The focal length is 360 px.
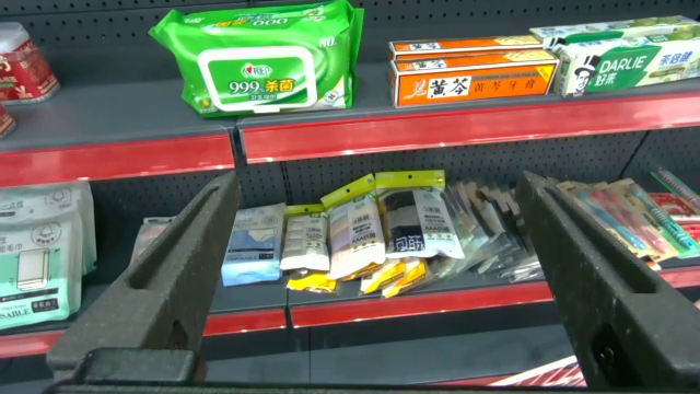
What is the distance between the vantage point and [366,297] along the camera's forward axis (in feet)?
2.334

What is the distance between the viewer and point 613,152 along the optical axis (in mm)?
897

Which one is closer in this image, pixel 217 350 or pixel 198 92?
pixel 198 92

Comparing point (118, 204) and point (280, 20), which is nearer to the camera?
point (280, 20)

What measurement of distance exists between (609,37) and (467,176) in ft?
1.520

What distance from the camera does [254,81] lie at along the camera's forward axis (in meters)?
0.382

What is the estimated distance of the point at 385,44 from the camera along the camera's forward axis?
57.3 centimetres

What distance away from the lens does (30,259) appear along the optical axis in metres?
0.719

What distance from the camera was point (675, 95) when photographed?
17.67 inches

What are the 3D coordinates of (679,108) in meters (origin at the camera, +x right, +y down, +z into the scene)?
(0.422, -0.110, 0.454)

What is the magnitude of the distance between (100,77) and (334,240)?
0.489 meters

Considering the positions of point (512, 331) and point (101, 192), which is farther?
point (512, 331)

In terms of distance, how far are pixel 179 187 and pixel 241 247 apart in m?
0.225

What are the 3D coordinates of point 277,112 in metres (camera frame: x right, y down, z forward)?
(-0.075, -0.098, 0.423)

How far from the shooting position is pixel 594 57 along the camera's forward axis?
1.366 ft

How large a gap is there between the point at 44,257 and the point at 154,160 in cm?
49.8

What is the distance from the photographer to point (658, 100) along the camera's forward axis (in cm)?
44.8

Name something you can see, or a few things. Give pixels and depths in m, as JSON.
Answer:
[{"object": "wipes pack", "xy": [260, 55], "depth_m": 0.362}]
